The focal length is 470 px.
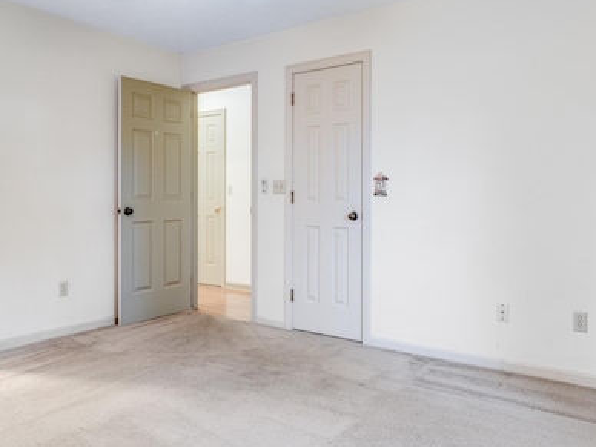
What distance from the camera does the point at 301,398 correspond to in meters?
2.59

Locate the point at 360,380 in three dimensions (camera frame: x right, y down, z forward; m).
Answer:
(0.37, 0.93, 2.87)

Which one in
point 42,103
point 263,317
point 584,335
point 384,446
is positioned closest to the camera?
point 384,446

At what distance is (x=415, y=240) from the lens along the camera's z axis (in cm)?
333

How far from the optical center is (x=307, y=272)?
385 centimetres

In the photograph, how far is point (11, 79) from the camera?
323cm

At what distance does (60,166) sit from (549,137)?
3.42m

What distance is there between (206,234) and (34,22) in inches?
129

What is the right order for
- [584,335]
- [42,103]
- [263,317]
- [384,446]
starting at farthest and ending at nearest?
[263,317], [42,103], [584,335], [384,446]

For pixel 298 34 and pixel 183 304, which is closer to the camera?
pixel 298 34

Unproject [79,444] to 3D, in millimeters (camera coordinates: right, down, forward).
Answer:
(-960, 964, 2070)

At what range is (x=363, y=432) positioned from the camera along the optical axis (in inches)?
87.8

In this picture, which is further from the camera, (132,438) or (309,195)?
(309,195)

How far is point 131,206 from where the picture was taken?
401cm

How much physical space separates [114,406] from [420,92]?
271 centimetres

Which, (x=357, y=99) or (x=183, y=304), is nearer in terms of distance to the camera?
(x=357, y=99)

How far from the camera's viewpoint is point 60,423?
2255 millimetres

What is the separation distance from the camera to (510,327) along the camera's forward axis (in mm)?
3016

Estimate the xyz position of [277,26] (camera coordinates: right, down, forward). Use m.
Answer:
(-0.17, -1.60, 3.76)

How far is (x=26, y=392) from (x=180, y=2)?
263 cm

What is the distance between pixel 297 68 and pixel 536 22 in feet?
5.68

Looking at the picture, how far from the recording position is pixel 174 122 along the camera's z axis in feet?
14.3

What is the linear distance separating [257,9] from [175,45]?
1.19 m
